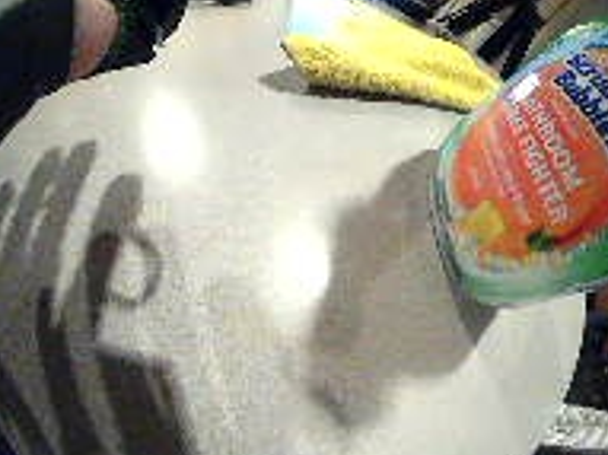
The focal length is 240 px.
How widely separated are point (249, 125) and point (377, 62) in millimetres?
112

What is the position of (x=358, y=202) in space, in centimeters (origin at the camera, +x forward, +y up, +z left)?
(12.0, 1.3, -2.7)

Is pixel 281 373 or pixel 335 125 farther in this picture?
pixel 335 125

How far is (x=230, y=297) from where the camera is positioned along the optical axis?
87 millimetres

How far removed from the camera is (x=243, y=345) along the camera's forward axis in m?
0.080

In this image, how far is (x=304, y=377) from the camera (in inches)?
3.15

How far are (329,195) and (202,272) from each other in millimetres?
67

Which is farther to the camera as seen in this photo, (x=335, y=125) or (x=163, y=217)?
(x=335, y=125)

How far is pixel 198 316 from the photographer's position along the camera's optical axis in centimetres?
8.1

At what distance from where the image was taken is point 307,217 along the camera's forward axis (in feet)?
0.357

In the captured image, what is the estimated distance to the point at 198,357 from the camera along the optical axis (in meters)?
0.075

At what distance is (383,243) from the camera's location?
11.4 cm

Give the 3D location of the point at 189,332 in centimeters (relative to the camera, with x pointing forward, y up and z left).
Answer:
(7.8, -3.7, 4.2)

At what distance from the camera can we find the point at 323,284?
0.320 feet

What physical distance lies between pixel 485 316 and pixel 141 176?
0.199 meters

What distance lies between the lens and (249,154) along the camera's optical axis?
0.378 ft

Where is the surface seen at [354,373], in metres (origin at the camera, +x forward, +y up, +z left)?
(0.085, -0.059, -0.020)

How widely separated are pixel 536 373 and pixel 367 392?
0.524 ft

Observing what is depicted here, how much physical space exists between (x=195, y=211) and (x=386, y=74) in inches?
6.16

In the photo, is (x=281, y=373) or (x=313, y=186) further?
(x=313, y=186)

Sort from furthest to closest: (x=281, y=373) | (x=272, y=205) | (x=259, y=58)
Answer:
(x=259, y=58), (x=272, y=205), (x=281, y=373)

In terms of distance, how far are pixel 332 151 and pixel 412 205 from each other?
0.180 feet

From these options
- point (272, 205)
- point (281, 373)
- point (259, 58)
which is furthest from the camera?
point (259, 58)
